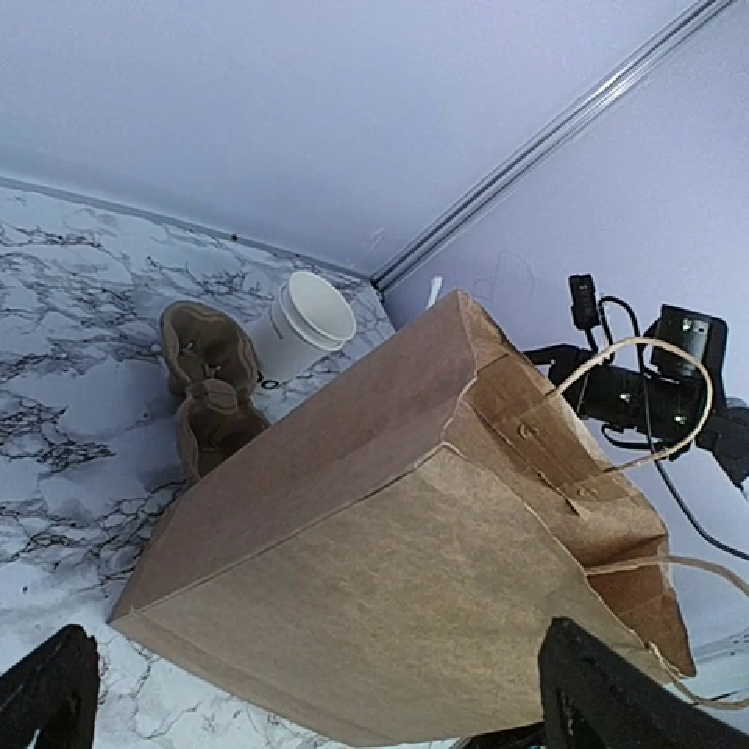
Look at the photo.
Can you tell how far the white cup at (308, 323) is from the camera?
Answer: Approximately 49.5 cm
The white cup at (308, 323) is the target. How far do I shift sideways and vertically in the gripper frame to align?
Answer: Left 0.7 cm, then down 6.7 cm
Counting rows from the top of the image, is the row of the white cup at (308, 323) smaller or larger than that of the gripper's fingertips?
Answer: Smaller
